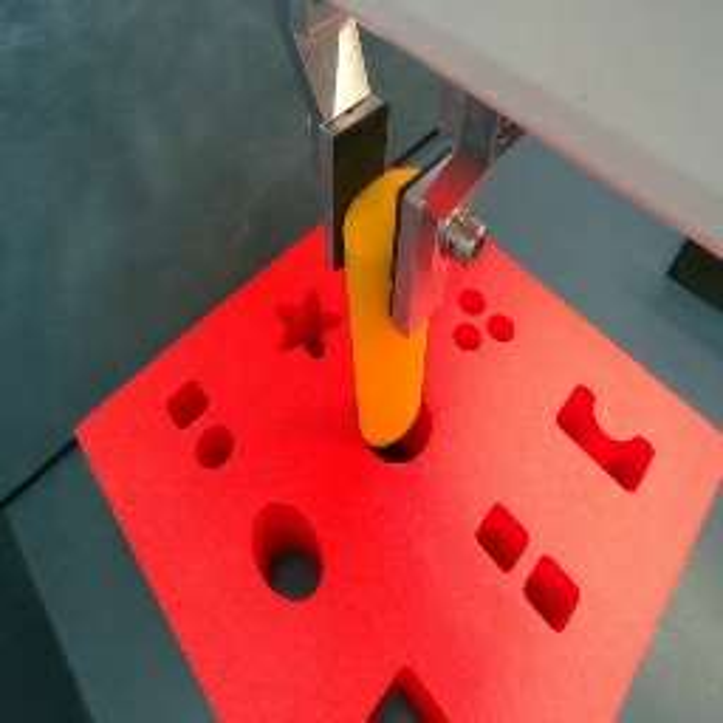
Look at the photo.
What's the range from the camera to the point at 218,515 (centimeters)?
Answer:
Around 19.8 cm.
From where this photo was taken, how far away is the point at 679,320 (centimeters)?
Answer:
Estimated at 31.0 cm.
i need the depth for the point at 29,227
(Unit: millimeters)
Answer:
It's 252 mm away.
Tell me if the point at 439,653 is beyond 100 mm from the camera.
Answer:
yep
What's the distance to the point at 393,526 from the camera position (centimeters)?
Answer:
I'd say 19.5 cm.
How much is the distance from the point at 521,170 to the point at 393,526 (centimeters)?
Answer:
Roughly 29.7 cm.
